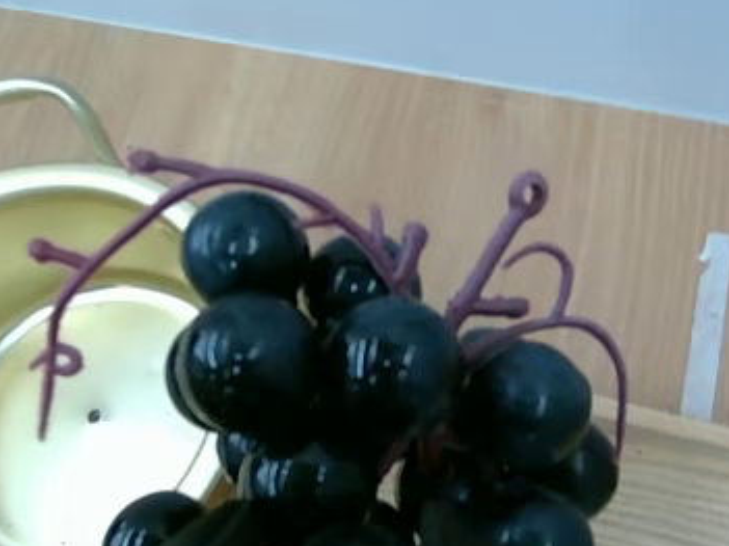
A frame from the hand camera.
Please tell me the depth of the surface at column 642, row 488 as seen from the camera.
28.7 cm
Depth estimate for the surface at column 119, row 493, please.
32.4 cm
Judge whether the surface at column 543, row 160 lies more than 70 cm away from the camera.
Nope
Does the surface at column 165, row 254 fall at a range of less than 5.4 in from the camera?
Nope
